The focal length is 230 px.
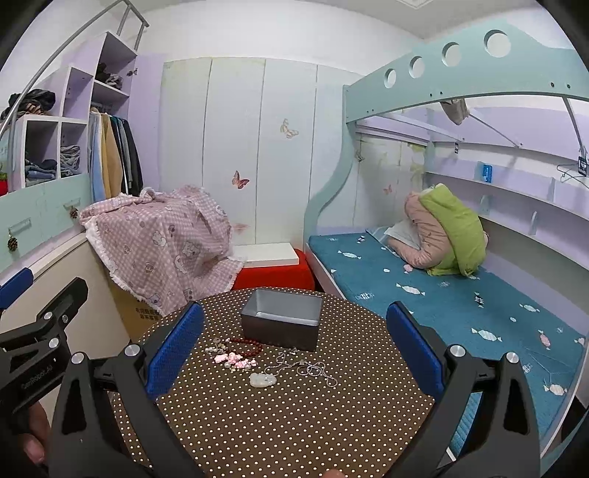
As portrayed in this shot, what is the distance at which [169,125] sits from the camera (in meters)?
1.292

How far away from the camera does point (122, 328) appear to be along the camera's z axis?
958 mm

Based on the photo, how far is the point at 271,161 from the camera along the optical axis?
1560 mm

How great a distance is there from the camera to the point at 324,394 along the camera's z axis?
29.3 cm

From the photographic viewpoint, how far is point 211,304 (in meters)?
0.510

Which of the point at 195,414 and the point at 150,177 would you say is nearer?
the point at 195,414

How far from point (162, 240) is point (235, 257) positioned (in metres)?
0.674

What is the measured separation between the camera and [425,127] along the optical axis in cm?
125.5

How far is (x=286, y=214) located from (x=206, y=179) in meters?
0.650

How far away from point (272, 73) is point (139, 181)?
1.204m

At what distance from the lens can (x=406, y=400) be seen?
26.1 centimetres

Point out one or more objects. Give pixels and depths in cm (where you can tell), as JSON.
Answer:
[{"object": "silver chain", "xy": [313, 368]}, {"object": "grey metal box", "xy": [282, 318]}, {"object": "pink bead bracelet", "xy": [234, 359]}, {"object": "dark red bead bracelet", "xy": [249, 345]}, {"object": "pale jade pendant", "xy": [262, 380], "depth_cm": 31.0}, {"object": "red stool", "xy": [274, 274], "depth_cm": 146.2}]

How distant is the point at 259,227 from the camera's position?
1.705 meters

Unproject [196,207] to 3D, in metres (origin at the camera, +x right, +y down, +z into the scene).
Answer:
(-0.552, -0.184, 1.202)

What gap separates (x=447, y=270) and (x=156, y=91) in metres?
2.301

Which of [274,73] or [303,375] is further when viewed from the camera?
[274,73]

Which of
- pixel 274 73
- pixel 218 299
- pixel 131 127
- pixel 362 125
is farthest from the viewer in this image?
pixel 362 125

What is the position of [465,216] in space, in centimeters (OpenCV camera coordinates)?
(109.6, -15.0, 114.1)
